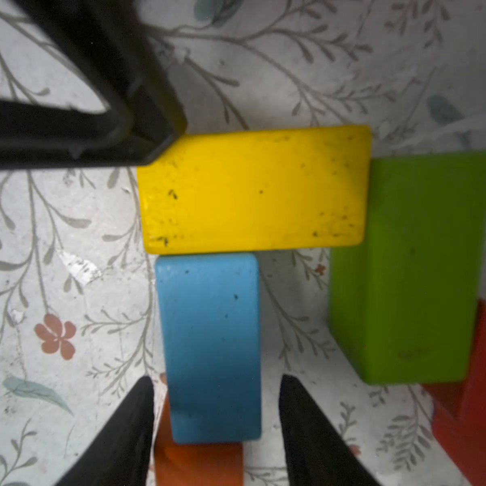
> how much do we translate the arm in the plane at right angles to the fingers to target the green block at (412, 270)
Roughly 4.9 cm to the right and 4.9 cm up.
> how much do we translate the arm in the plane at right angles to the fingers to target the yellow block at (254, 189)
Roughly 0.8 cm to the right and 6.8 cm up.
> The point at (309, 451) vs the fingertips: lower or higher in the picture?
In the picture, the point at (309, 451) appears lower than the fingertips.
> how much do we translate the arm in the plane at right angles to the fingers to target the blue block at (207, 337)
Roughly 0.4 cm to the left and 3.1 cm up.
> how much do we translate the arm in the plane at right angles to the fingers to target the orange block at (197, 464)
Roughly 0.8 cm to the left and 1.1 cm down.
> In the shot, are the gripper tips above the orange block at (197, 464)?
Yes.
